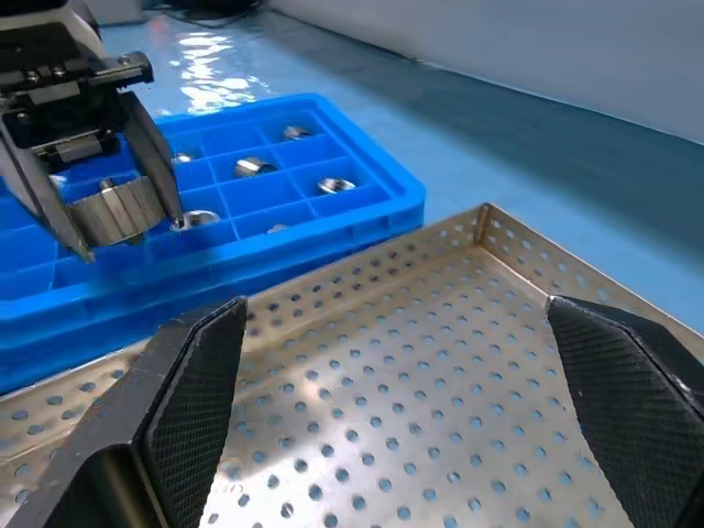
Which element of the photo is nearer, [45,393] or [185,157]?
[45,393]

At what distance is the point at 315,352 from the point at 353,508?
0.09 m

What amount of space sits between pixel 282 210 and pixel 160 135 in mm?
112

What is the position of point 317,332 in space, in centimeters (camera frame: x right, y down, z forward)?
(-1.8, 4.3, 27.5)

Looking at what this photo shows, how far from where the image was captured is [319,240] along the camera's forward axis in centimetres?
26.6

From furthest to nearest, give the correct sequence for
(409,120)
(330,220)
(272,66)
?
(272,66) > (409,120) > (330,220)

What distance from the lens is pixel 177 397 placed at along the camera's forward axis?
0.07 meters

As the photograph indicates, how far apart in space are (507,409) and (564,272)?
10.4 centimetres

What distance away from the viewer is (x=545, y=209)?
1.220 feet

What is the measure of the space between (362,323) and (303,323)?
1.50 inches

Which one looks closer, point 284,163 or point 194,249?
point 194,249

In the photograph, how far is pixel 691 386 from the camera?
0.204 ft

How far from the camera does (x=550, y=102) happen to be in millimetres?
569

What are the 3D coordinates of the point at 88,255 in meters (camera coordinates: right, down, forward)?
(-0.107, -0.004, 0.178)

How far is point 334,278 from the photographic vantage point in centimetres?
27.3

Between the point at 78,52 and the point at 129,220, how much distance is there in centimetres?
7.1

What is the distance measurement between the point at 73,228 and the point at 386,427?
0.17 meters

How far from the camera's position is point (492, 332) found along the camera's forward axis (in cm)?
27.2

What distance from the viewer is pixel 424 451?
0.708ft

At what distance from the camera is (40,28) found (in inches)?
6.67

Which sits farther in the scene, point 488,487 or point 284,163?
point 284,163

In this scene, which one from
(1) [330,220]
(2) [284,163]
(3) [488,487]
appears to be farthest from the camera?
(2) [284,163]

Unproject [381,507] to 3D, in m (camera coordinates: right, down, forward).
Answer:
(0.016, 0.111, 0.197)
